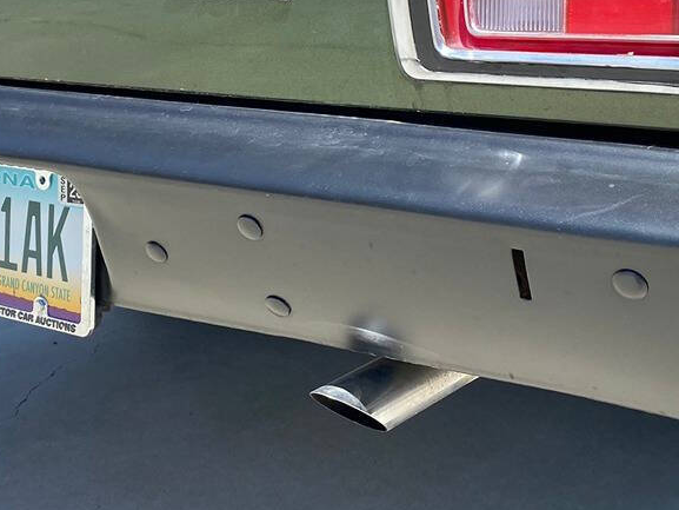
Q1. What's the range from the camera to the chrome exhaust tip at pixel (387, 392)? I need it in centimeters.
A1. 127

